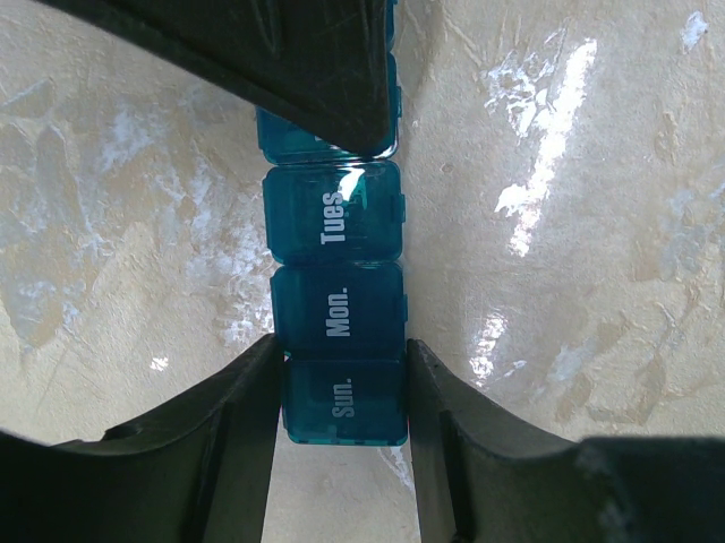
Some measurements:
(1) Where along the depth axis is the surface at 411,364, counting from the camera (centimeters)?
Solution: The camera is 12.7 cm from the surface at 411,364.
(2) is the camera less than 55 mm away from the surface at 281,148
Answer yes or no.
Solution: No.
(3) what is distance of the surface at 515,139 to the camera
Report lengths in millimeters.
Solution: Its depth is about 138 mm.
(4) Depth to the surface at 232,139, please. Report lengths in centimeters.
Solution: That's 14.7 cm.
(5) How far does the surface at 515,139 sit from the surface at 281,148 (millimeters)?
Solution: Best guess: 73 mm.
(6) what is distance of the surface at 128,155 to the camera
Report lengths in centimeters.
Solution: It's about 15.1 cm away.
